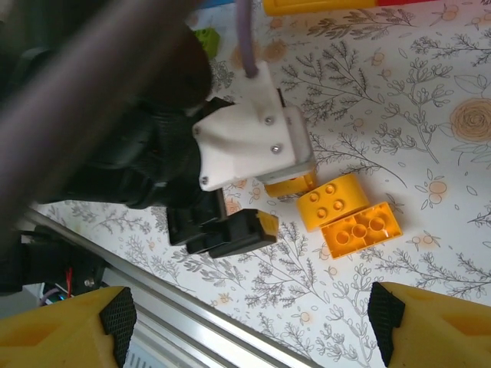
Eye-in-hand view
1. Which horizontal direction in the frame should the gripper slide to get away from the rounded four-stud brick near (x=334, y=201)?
left
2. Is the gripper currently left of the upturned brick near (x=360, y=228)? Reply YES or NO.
YES
